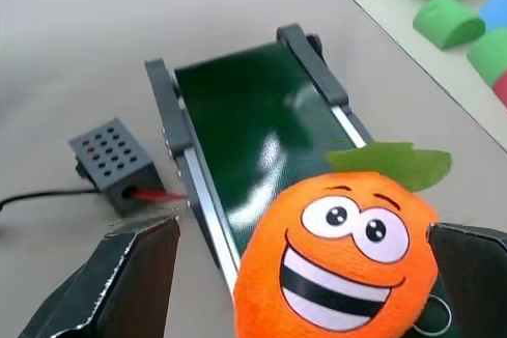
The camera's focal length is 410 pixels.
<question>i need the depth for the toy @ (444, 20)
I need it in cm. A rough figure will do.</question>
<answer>Around 37 cm.</answer>
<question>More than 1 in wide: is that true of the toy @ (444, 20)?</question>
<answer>yes</answer>
